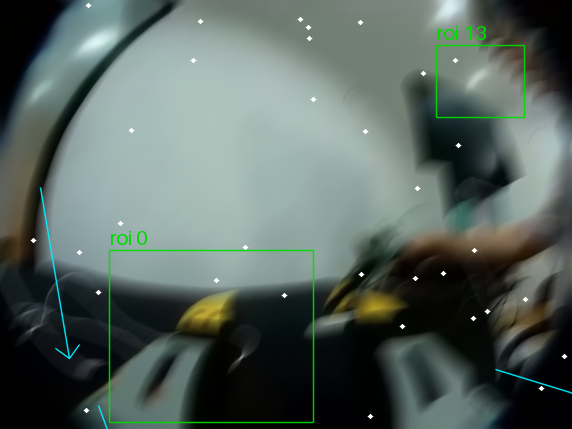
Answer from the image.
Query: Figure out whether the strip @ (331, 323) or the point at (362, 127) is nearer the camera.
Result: strip @ (331, 323)
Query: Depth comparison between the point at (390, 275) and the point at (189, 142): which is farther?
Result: point at (189, 142)
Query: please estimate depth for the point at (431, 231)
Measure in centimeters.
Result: 182.8
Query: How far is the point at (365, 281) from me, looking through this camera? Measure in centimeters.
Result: 32.5
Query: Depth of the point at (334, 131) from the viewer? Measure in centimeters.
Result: 110.9
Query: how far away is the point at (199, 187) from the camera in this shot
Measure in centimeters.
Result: 58.6
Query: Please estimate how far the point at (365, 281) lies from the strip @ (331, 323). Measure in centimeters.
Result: 10.5
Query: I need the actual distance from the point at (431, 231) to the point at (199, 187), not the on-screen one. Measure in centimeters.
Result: 240.0
